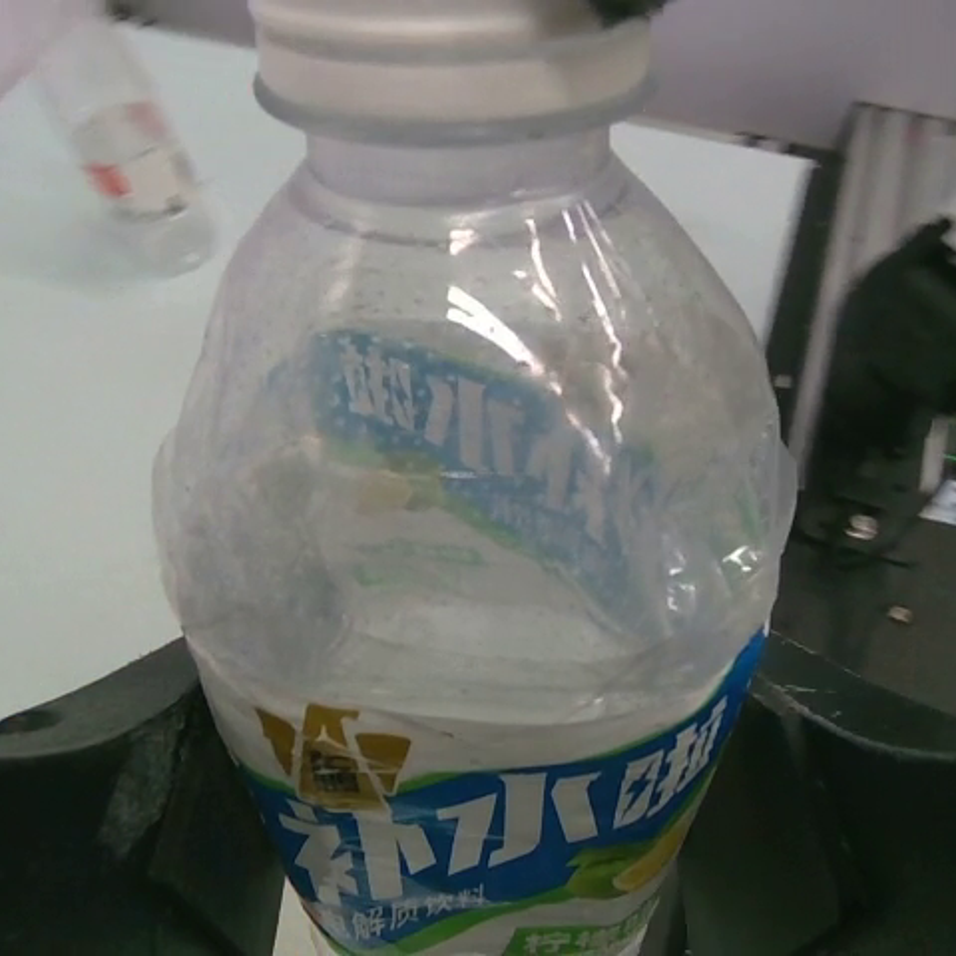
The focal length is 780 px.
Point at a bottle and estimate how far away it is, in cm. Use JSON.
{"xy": [94, 84], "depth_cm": 45.8}
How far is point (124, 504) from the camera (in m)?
0.501
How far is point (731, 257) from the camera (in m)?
0.580
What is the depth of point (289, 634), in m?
0.086
